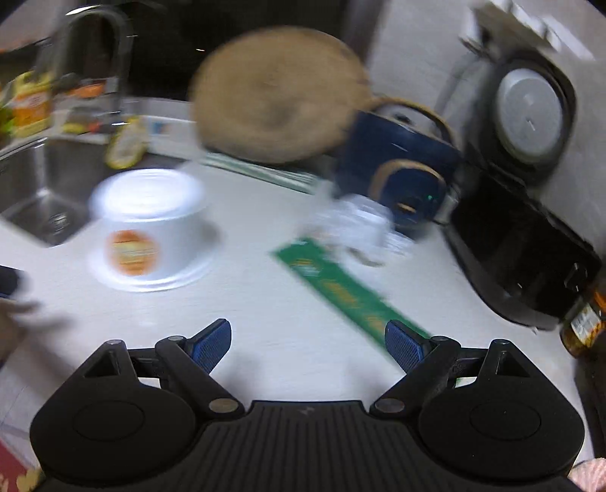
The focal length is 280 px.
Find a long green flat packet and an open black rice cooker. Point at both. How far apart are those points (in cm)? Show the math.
Long green flat packet: at (349, 295), depth ≈ 28.5 cm
Open black rice cooker: at (530, 151), depth ≈ 44.6 cm
Gap across the image ≈ 52.0 cm
Depth gap = 44.6 - 28.5 = 16.1 cm
Total distance = sqrt(gap across the image^2 + depth gap^2) = sqrt(52.0^2 + 16.1^2) = 54.4 cm
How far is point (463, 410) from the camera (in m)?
0.05
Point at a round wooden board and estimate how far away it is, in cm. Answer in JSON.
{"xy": [277, 95], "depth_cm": 50.9}
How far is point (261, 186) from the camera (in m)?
0.50
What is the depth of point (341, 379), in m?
0.22
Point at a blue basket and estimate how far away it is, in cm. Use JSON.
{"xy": [402, 170], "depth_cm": 37.4}
